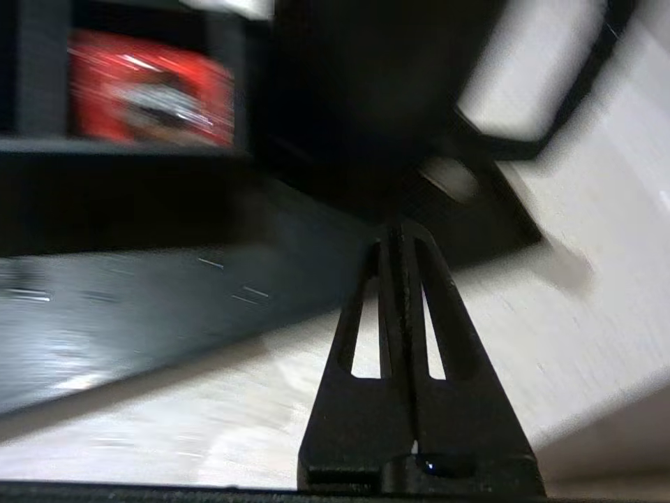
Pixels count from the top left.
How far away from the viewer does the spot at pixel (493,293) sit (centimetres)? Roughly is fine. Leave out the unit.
26
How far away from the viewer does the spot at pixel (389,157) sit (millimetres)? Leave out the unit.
249
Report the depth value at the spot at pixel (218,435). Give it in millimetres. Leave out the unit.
198
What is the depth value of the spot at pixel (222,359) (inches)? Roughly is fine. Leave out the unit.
8
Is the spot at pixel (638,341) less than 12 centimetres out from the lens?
No.
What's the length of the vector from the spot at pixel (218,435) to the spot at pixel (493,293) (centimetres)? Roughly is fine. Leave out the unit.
17
